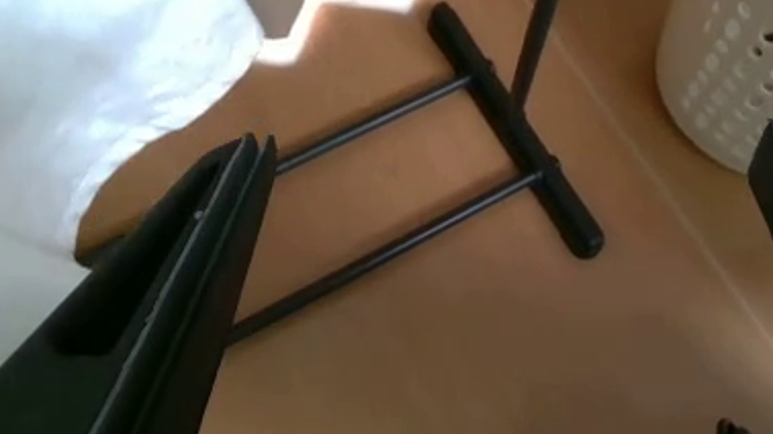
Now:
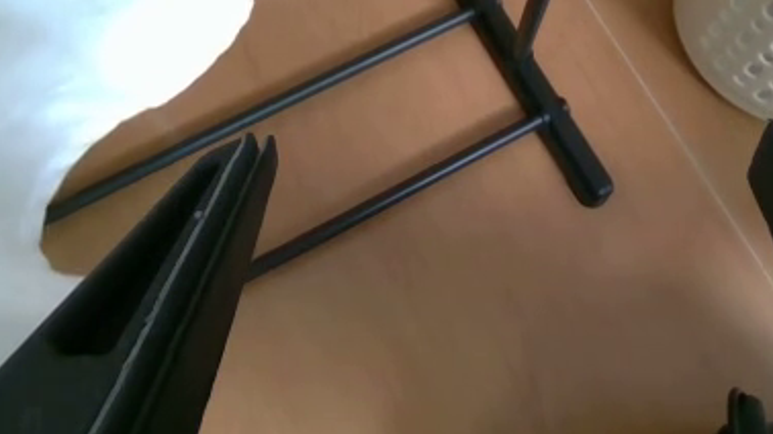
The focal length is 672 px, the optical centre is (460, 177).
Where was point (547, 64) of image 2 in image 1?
[538, 125]
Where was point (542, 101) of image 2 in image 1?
[535, 158]
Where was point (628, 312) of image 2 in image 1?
[624, 360]
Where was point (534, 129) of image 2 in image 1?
[528, 185]
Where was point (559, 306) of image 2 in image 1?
[555, 355]
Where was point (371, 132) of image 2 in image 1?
[373, 190]
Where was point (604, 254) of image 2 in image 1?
[598, 305]
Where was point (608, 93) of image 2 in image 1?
[598, 152]
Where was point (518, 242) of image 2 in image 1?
[515, 293]
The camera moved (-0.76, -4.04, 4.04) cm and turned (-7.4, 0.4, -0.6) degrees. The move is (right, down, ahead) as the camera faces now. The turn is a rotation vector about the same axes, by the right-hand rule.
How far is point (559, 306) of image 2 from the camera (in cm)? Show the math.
In image 1: (555, 355)
Lens distortion: small
With the camera's turn undone = (555, 355) rotated by (7.4, -0.4, 0.6) degrees = (547, 266)
Parallax in y = 266 - 306 = -40 px
Pixels from centre = 266 - 177 = 89 px
Depth = (focal length × move down - pixels from centre × move ahead) / parallax = (672 × (-4.04) - 89 × 4.04) / (-40) = (-2714.88 - 359.56) / (-40) = -3074.44 / (-40) = 76.9 cm
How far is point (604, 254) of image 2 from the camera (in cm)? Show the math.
In image 1: (598, 305)
Lens distortion: small
With the camera's turn undone = (598, 305) rotated by (7.4, -0.4, 0.6) degrees = (590, 218)
Parallax in y = 218 - 254 = -36 px
Pixels from centre = 218 - 177 = 41 px
Depth = (focal length × move down - pixels from centre × move ahead) / parallax = (672 × (-4.04) - 41 × 4.04) / (-36) = (-2714.88 - 165.64) / (-36) = -2880.52 / (-36) = 80.0 cm
